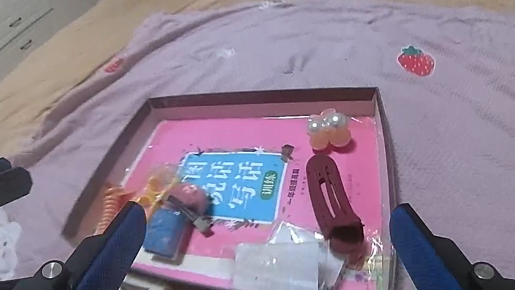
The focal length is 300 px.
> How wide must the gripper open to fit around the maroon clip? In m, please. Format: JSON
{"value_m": 0.031}
